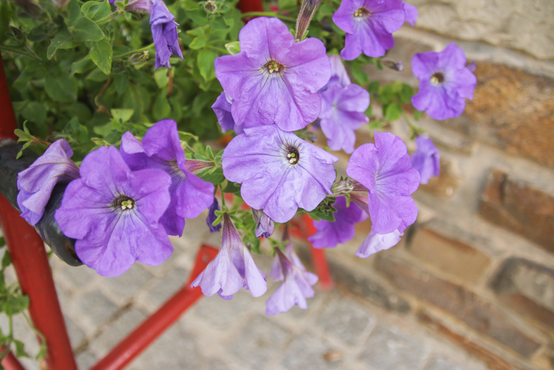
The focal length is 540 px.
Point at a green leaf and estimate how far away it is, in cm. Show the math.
Position in the image: (102, 55)
Edge pixels: (98, 41), (107, 74)
Size in the image = sqrt((107 - 98)^2 + (74 - 41)^2) = 34 px
True size: about 2.4 cm
Distance = focal length * true size / size in the image = 540 * 2.4 / 34 = 38.1 cm
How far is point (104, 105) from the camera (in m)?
0.47
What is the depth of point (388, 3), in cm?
40.4
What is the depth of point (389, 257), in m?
0.78
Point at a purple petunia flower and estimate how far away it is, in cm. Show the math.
Position in the image: (115, 214)
Edge pixels: (96, 150), (132, 264)
Size in the image = sqrt((132 - 96)^2 + (264 - 150)^2) = 120 px
True size: about 7.2 cm
Distance = focal length * true size / size in the image = 540 * 7.2 / 120 = 32.4 cm
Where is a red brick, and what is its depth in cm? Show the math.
Position in the image: (457, 304)
Edge pixels: (376, 258), (537, 348)
Size in the image = sqrt((537 - 376)^2 + (348 - 258)^2) = 184 px
True size: about 25.1 cm
Distance = focal length * true size / size in the image = 540 * 25.1 / 184 = 73.7 cm
